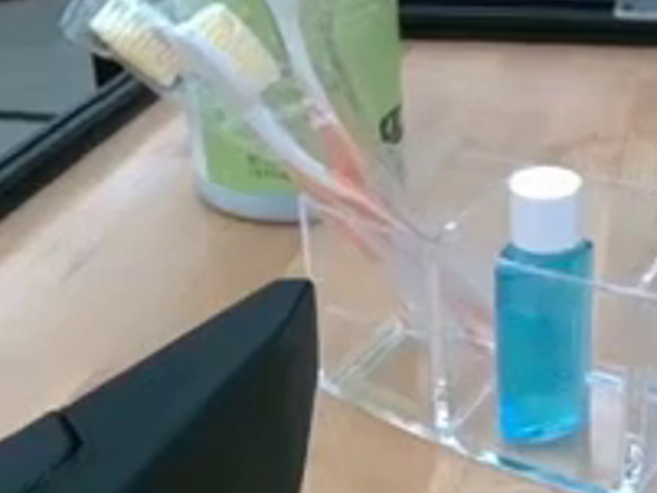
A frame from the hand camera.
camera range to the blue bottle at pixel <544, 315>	34.5 centimeters.
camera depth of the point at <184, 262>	51.2 centimeters.
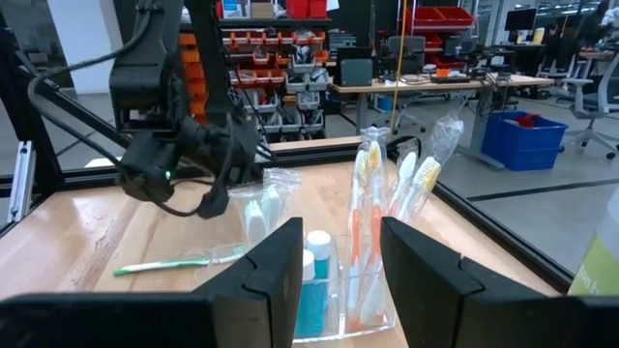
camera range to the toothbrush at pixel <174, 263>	41.0 centimeters.
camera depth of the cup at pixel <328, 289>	30.5 centimeters.
